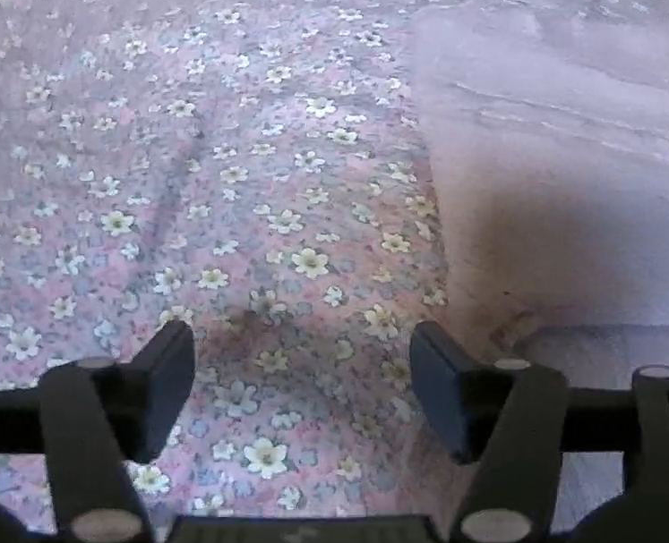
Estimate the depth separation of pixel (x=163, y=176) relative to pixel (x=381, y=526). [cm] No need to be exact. The camera's distance to pixel (x=163, y=176) is greater than its distance to pixel (x=381, y=526) by 17 cm.
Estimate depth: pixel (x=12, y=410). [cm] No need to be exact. In this image, the depth of pixel (x=12, y=410) is roughly 9 cm.
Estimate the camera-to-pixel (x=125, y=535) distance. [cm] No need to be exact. From the lens, pixel (x=125, y=535) is about 6 cm away.
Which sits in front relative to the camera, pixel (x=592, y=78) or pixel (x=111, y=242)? Checking pixel (x=592, y=78) against pixel (x=111, y=242), the one with less depth is pixel (x=111, y=242).
